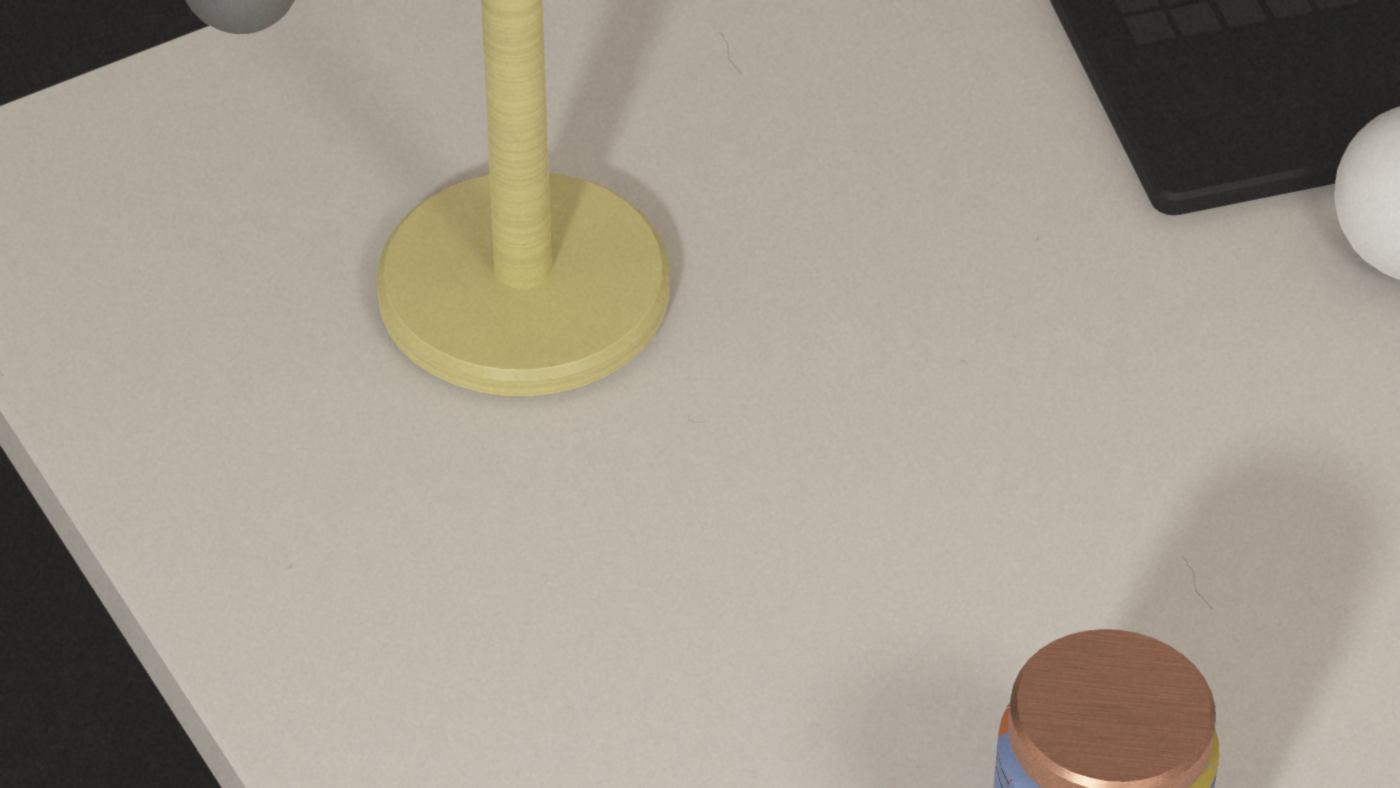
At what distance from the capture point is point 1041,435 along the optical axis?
58.67 inches

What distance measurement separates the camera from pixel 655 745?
139.5cm

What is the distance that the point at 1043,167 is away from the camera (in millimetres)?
1583

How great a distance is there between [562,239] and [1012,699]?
34.1cm

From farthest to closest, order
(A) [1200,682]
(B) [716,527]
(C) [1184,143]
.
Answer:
1. (C) [1184,143]
2. (B) [716,527]
3. (A) [1200,682]

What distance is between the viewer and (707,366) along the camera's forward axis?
1513 mm

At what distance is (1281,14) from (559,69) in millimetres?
284

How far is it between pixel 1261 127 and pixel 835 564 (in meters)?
0.27

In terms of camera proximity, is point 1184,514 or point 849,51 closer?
point 1184,514

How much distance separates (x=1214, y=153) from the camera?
157.1 cm

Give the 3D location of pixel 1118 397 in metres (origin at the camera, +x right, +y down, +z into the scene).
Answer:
(0.152, 0.001, 1.503)

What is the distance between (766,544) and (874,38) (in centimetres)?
26.6

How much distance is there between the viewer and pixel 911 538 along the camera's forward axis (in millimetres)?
1457

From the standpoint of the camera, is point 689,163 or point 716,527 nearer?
point 716,527

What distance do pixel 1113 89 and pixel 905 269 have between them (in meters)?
0.12

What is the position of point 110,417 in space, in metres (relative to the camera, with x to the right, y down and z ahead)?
(-0.213, 0.009, 1.495)

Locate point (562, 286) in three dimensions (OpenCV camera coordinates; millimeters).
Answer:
(-51, -40, 1520)

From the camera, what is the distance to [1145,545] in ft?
4.78

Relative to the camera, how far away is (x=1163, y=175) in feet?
5.13

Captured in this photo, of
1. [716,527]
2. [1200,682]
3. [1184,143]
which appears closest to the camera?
[1200,682]

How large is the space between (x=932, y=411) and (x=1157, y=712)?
0.843ft

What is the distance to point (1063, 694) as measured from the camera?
1.27 m

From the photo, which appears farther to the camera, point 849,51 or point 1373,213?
point 849,51
